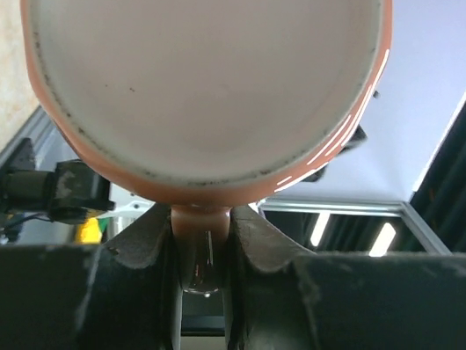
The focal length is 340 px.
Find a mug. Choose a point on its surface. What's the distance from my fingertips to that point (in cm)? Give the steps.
Where the fingertips would meet: pixel (203, 184), depth ≈ 14.9 cm
Mug: pixel (206, 62), depth ≈ 7.1 cm
Forward = object depth - fingertip depth = 7.1 - 14.9 = -7.8 cm
Right of the fingertips ≈ 0.0 cm
Down from the fingertips ≈ -3.5 cm
Straight-line distance = sqrt(forward^2 + right^2 + down^2) = sqrt((-7.8)^2 + 0.0^2 + (-3.5)^2) = 8.5 cm
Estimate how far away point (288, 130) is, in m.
0.070
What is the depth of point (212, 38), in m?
0.071
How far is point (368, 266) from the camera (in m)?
0.033
